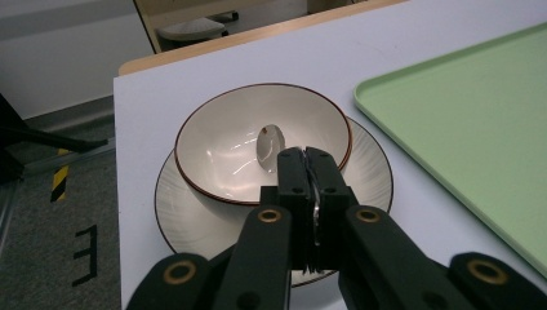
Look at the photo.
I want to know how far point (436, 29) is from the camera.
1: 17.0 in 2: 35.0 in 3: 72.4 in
1
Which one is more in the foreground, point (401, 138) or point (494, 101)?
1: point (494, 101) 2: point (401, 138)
2
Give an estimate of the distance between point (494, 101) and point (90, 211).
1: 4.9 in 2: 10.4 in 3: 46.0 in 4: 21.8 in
3
